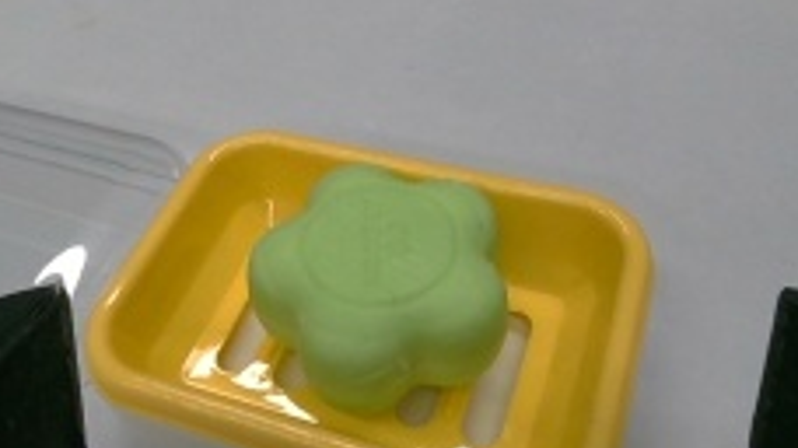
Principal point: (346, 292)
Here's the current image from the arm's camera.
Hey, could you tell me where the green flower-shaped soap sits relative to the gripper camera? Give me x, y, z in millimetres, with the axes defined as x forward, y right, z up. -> 175, 8, 2
